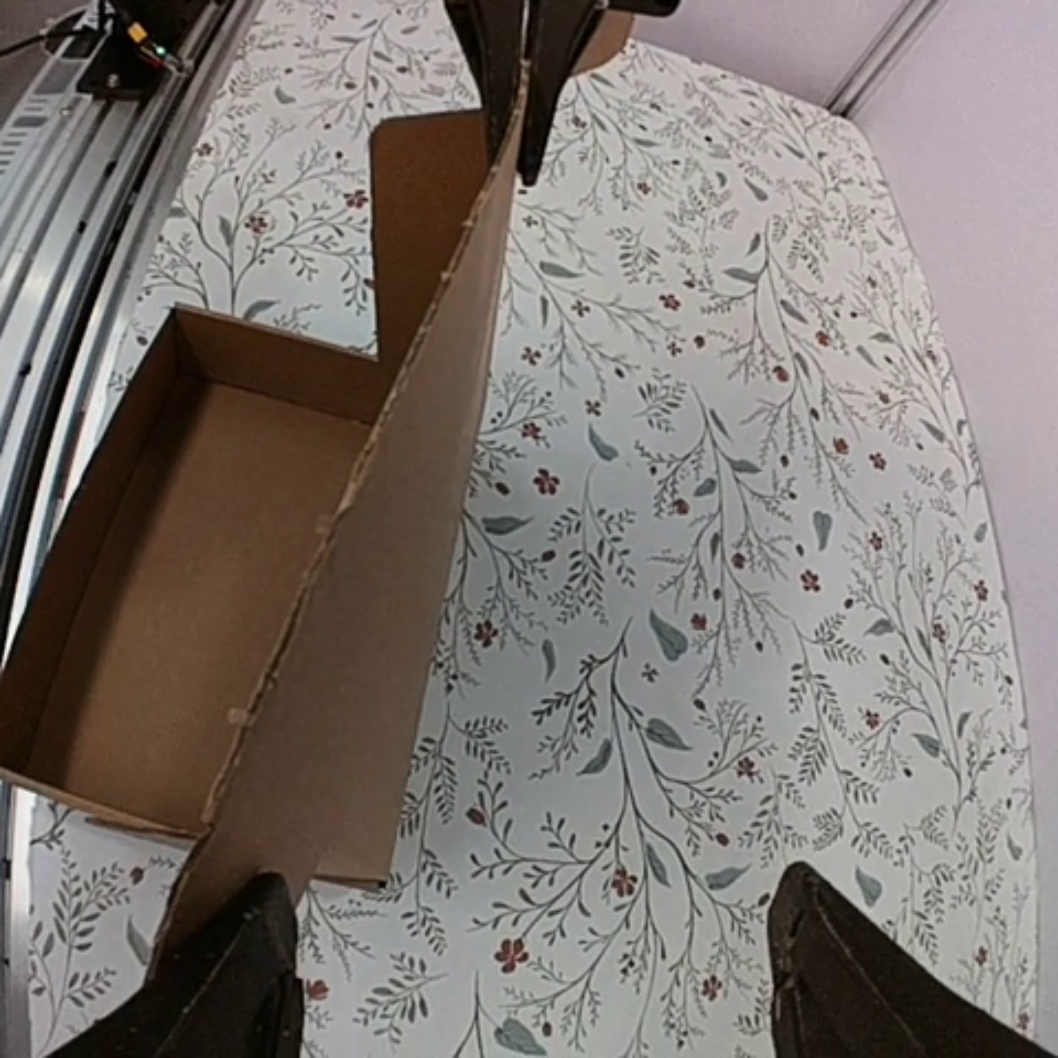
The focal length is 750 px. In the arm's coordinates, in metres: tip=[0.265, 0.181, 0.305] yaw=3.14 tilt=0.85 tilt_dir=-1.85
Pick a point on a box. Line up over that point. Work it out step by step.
Box: pixel (214, 682)
Going straight down, the gripper lands at: (358, 836)
Error right in the image ~ -0.077 m
Error up in the image ~ 0.075 m
Image right, in the arm's axes = (cos(yaw), sin(yaw)) = (cos(3.14), sin(3.14)) = (-1.000, 0.002)
Image up, in the arm's axes = (-sin(yaw), cos(yaw)) = (-0.002, -1.000)
Move = error right * image right + error up * image up = -0.077 * (-1.000, 0.002) + 0.075 * (-0.002, -1.000) = (0.077, -0.075) m
Target = tip + move = (0.265, 0.181) + (0.077, -0.075) = (0.342, 0.106) m
Length of the move = sqrt(0.077**2 + (-0.075)**2) = 0.107 m
Lined up before the move (within 0.02 m)? 0.107 >= 0.02, so no
